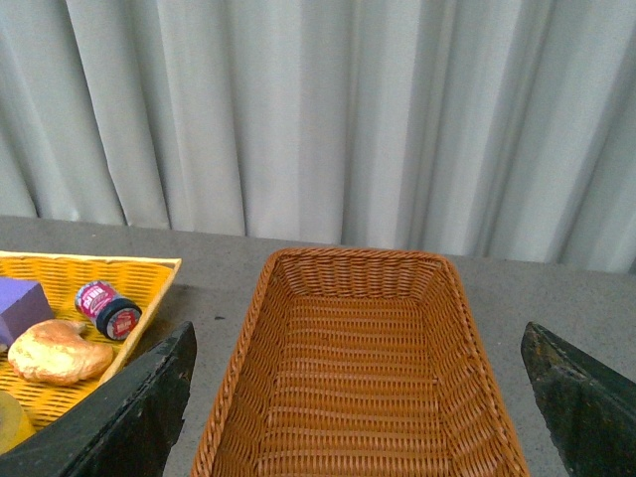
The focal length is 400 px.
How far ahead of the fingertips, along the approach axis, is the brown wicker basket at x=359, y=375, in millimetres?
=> 220 mm
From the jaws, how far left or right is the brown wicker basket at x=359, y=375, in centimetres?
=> 3.5 cm right
